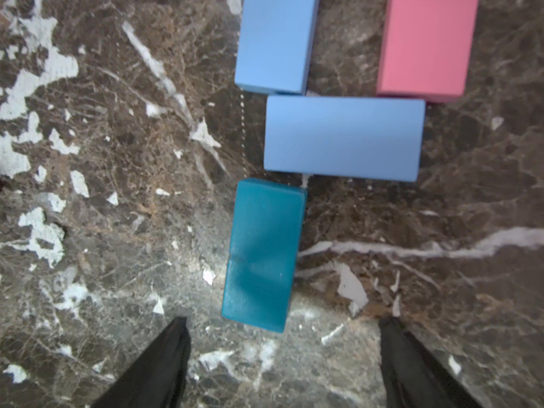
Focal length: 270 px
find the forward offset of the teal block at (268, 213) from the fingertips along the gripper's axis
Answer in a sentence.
The forward distance from the fingertips along the gripper's pointing direction to the teal block at (268, 213) is 1.3 inches.
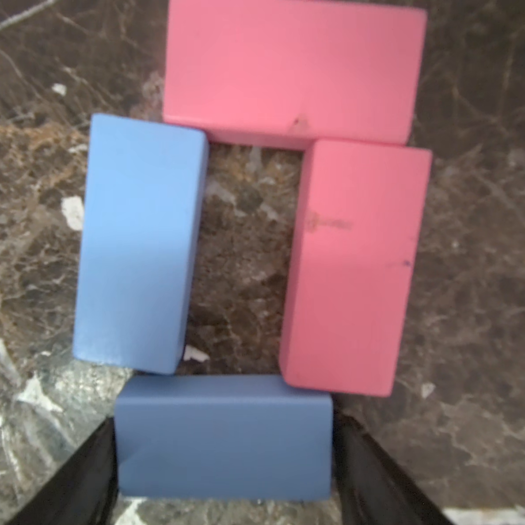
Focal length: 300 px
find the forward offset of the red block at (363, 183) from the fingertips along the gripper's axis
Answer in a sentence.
The forward distance from the fingertips along the gripper's pointing direction to the red block at (363, 183) is 0.5 inches.
